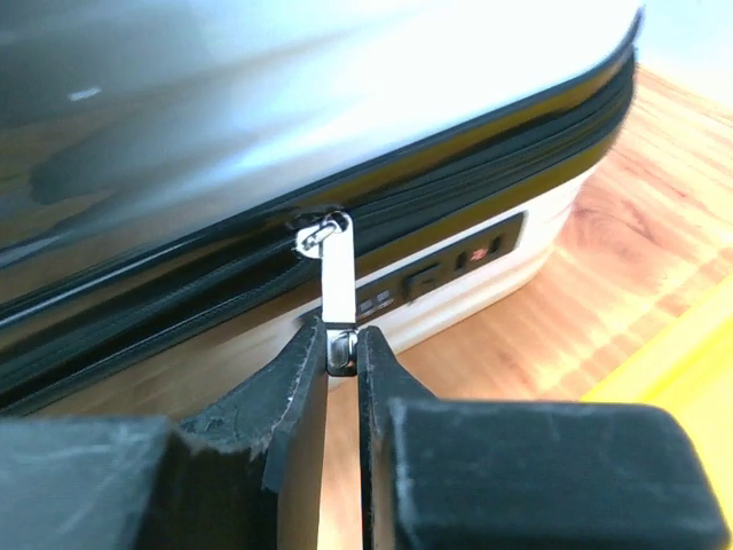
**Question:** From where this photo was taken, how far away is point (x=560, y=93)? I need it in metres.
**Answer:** 0.153 m.

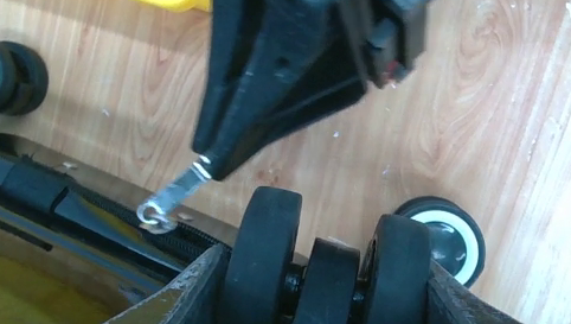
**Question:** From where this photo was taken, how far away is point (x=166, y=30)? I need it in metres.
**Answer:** 0.377 m.

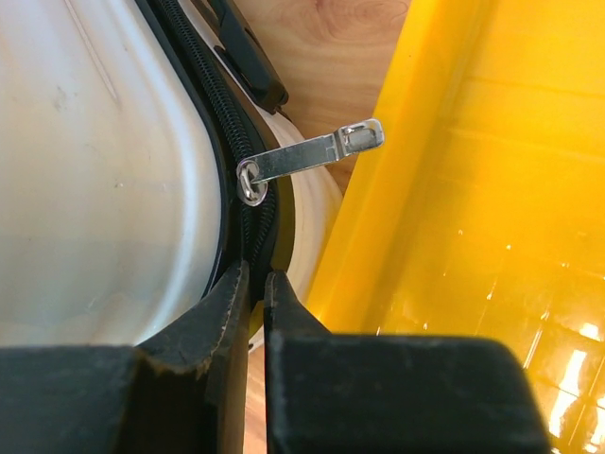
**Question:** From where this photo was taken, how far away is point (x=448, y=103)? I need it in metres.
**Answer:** 0.233 m.

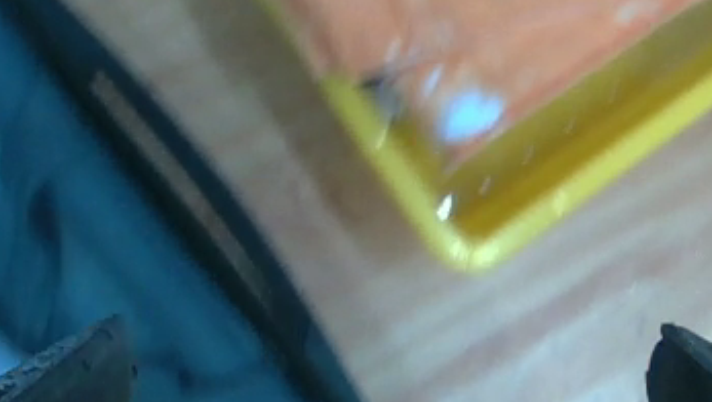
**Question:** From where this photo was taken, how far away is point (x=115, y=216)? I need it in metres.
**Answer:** 0.287 m.

